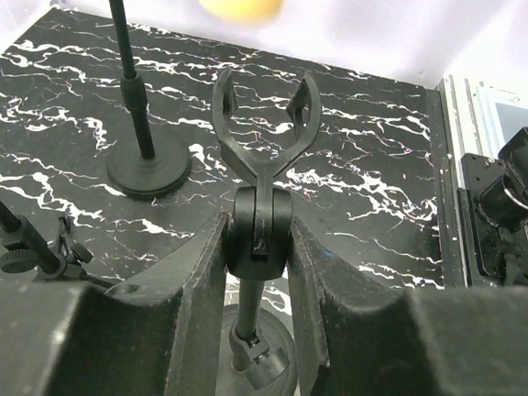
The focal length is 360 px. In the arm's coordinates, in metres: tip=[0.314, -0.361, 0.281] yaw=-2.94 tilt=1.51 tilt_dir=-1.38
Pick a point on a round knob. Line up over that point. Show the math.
Round knob: pixel (16, 260)
Spot straight below the gripper: (257, 222)
Gap right in the image ≈ -0.151 m
Gap up in the image ≈ 0.022 m, after correcting for the viewing angle (in raw pixels, the point is below the landing spot)
Image right, in the arm's axes = (cos(yaw), sin(yaw)) = (cos(-2.94), sin(-2.94)) = (-0.980, -0.200)
Image up, in the arm's axes = (-sin(yaw), cos(yaw)) = (0.200, -0.980)
Move = gap right * image right + gap up * image up = -0.151 * (-0.980, -0.200) + 0.022 * (0.200, -0.980) = (0.152, 0.009) m
Target = tip + move = (0.314, -0.361) + (0.152, 0.009) = (0.466, -0.352) m
Distance to move = sqrt(0.152^2 + 0.009^2) = 0.152 m
Already lined up (within 0.02 m)? 0.152 >= 0.02, so no
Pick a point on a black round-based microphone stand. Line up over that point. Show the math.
Black round-based microphone stand: pixel (145, 171)
Spot straight below the gripper: (257, 222)
Gap right in the image ≈ -0.123 m
Gap up in the image ≈ 0.204 m
Image right, in the arm's axes = (cos(yaw), sin(yaw)) = (cos(-2.94), sin(-2.94)) = (-0.980, -0.200)
Image up, in the arm's axes = (-sin(yaw), cos(yaw)) = (0.200, -0.980)
Move = gap right * image right + gap up * image up = -0.123 * (-0.980, -0.200) + 0.204 * (0.200, -0.980) = (0.161, -0.175) m
Target = tip + move = (0.314, -0.361) + (0.161, -0.175) = (0.475, -0.536) m
Distance to move = sqrt(0.161^2 + (-0.175)^2) = 0.238 m
Already lined up (within 0.02 m)? 0.238 >= 0.02, so no
